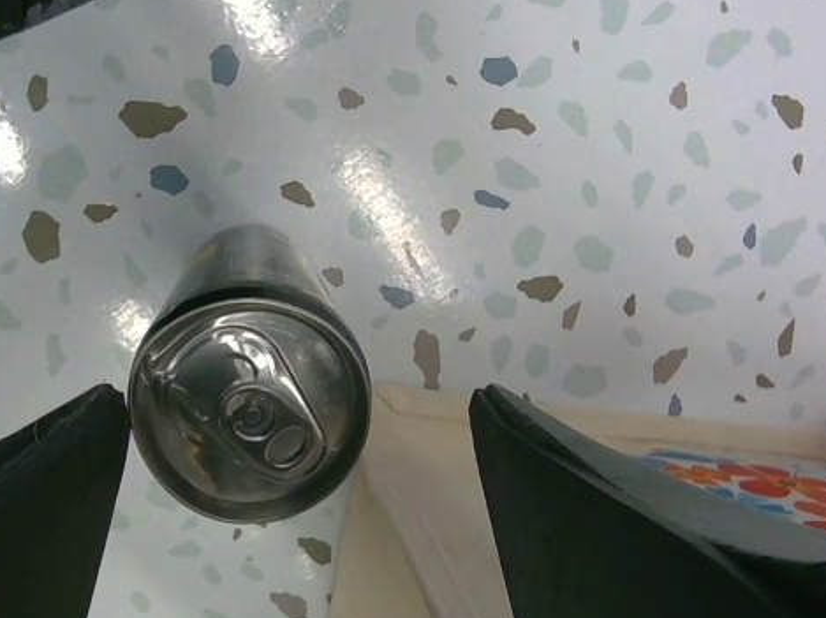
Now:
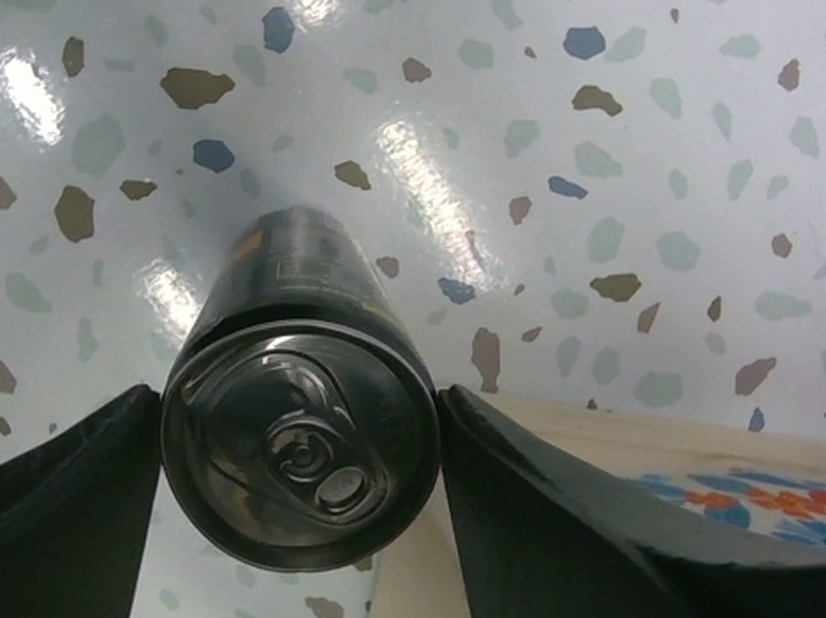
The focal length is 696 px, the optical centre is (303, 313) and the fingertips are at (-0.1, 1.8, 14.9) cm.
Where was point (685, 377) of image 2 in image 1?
[608, 369]
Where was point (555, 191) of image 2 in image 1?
[481, 203]
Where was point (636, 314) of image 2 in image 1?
[560, 312]
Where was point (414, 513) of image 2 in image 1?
[349, 469]
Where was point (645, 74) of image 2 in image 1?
[554, 98]
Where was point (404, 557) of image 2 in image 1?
[361, 543]
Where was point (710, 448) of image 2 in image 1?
[638, 433]
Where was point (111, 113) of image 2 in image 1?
[74, 143]
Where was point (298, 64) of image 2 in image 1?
[244, 95]
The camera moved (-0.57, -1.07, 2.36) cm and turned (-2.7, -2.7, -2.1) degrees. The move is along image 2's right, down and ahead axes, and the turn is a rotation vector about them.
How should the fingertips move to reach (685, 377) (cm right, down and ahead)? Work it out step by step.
Same point in image 1: (608, 369)
Lens distortion: small
With the camera's turn undone = (608, 369) rotated by (2.7, 2.7, 2.1) degrees = (645, 349)
Parallax in x = 645 − 685 = -40 px
Pixels from centre = 645 − 303 = 342 px
Depth = (focal length × move right − pixels from centre × move ahead) ÷ parallax = (696 × (-0.57) − 342 × 2.36) ÷ (-40) = (-396.72 − 807.12) ÷ (-40) = -1203.84 ÷ (-40) = 30.1 cm
Right of the camera ≈ 16.8 cm
Down from the camera ≈ 2.8 cm
Offset = (right, down, depth) − fingertips = (16.8, 2.8, 30.1) − (-0.1, 1.8, 14.9) = (16.9, 1.0, 15.2) cm
Between the fingers? no
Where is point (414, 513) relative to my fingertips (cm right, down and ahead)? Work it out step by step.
Same point in image 1: (349, 469)
Lens distortion: small
With the camera's turn undone = (349, 469) rotated by (2.7, 2.7, 2.1) degrees = (376, 438)
Parallax in y = 438 − 513 = -75 px
Pixels from centre = 438 − 313 = 125 px
Depth = (focal length × move down − pixels from centre × move ahead) ÷ parallax = (696 × (-1.07) − 125 × 2.36) ÷ (-75) = (-744.72 − 295) ÷ (-75) = -1039.72 ÷ (-75) = 13.9 cm
Right of the camera = (x − centre x) × depth ÷ focal length = (414 − 303) × 13.9 ÷ 696 = 2.2 cm
Down from the camera = (y − centre y) × depth ÷ focal length = (513 − 313) × 13.9 ÷ 696 = 4.0 cm
Offset = (right, down, depth) − fingertips = (2.2, 4.0, 13.9) − (-0.1, 1.8, 14.9) = (2.3, 2.2, -1.0) cm
Between the fingers? maybe
